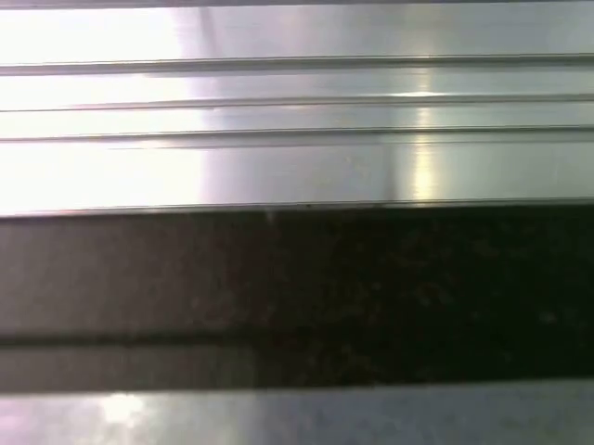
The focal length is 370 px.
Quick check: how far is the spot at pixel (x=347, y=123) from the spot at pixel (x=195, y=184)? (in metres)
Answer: Around 0.087 m
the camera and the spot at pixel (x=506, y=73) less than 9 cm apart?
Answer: No
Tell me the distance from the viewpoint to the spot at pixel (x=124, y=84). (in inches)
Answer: Around 7.7 in
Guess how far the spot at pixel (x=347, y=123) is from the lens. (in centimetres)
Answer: Around 19.3 cm
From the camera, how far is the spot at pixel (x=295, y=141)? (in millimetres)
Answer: Around 194 mm
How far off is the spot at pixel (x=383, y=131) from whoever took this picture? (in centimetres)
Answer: Around 19.2 cm
